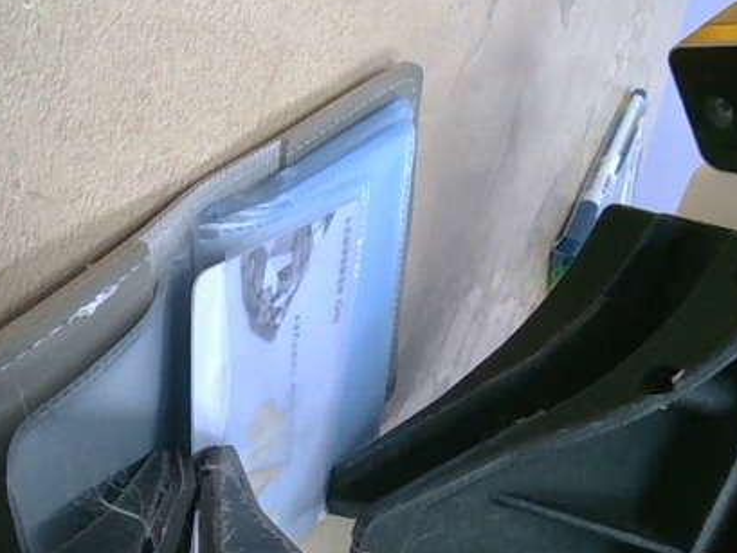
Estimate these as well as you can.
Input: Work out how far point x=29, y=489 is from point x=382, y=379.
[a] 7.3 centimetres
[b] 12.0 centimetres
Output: b
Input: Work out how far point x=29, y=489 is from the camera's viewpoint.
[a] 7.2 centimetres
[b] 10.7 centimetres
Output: b
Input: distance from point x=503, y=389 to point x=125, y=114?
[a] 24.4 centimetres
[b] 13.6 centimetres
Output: b
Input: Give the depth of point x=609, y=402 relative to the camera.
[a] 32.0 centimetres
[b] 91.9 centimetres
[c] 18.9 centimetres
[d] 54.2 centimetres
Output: c
